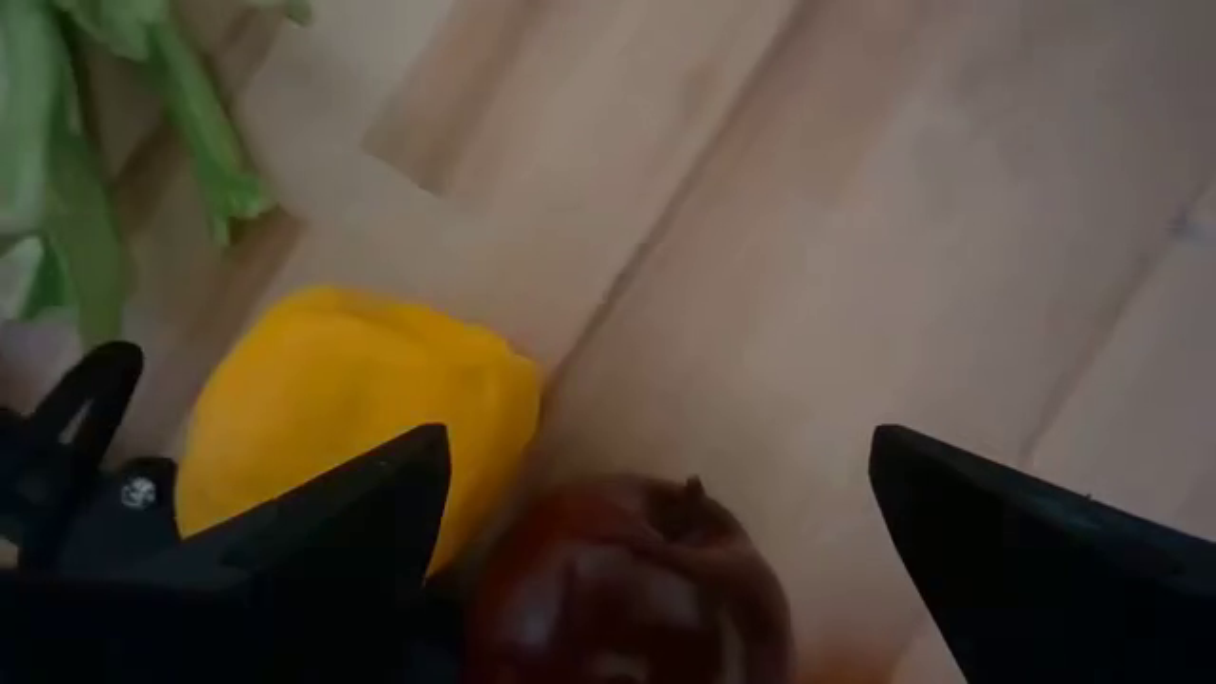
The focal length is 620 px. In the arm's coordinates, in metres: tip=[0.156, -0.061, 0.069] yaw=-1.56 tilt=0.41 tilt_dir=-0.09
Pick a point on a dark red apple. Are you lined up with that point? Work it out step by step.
Dark red apple: at (627, 580)
Going straight down, the gripper lands at: (635, 425)
Error right in the picture ≈ -0.006 m
Error up in the picture ≈ -0.027 m
Picture right, in the arm's axes = (cos(yaw), sin(yaw)) = (cos(-1.56), sin(-1.56)) = (0.011, -1.000)
Picture up, in the arm's axes = (-sin(yaw), cos(yaw)) = (1.000, 0.011)
Move = error right × picture right + error up × picture up = -0.006 × (0.011, -1.000) + (-0.027) × (1.000, 0.011) = (-0.027, 0.006) m
New position = tip + move = (0.156, -0.061) + (-0.027, 0.006) = (0.129, -0.055) m
Distance to move = √((-0.027)² + 0.006²) = 0.028 m
Lined up (within 0.02 m)? 0.028 ≥ 0.02, so no
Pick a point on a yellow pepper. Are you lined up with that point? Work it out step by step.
Yellow pepper: at (342, 409)
Going straight down, the gripper lands at: (635, 425)
Error right in the picture ≈ -0.064 m
Error up in the picture ≈ 0.008 m
Picture right, in the arm's axes = (cos(yaw), sin(yaw)) = (cos(-1.56), sin(-1.56)) = (0.011, -1.000)
Picture up, in the arm's axes = (-sin(yaw), cos(yaw)) = (1.000, 0.011)
Move = error right × picture right + error up × picture up = -0.064 × (0.011, -1.000) + 0.008 × (1.000, 0.011) = (0.007, 0.064) m
New position = tip + move = (0.156, -0.061) + (0.007, 0.064) = (0.163, 0.003) m
Distance to move = √(0.007² + 0.064²) = 0.064 m
Lined up (within 0.02 m)? 0.064 ≥ 0.02, so no
